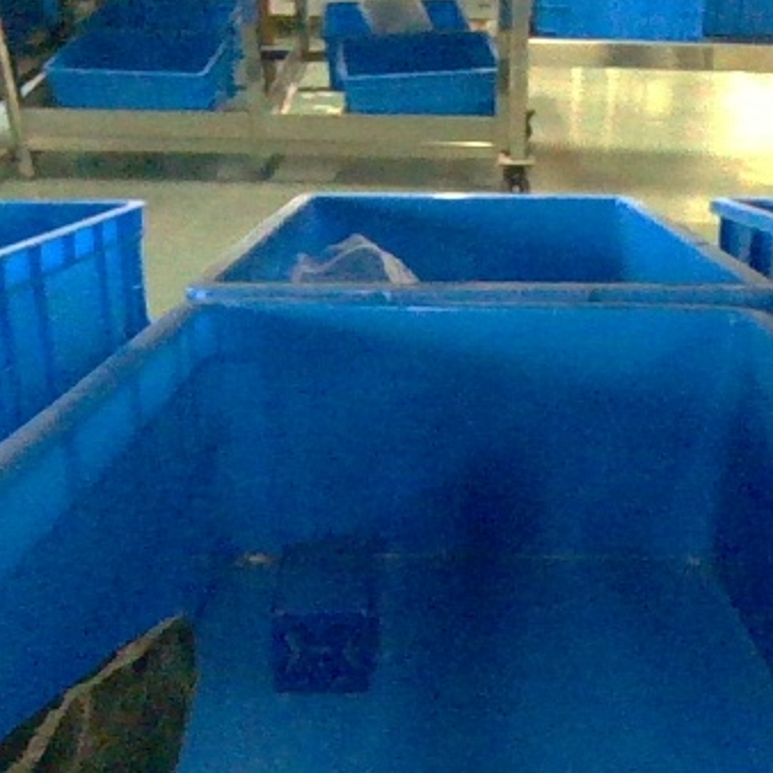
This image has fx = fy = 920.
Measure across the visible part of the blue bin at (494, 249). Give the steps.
Real size ≈ 34.2 cm
Edges: (237, 246), (719, 252)
Size in the image = √((719 − 237)² + (252 − 246)²) = 482 px
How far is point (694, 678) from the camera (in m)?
0.457
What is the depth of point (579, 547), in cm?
55.5
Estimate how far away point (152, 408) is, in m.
0.414
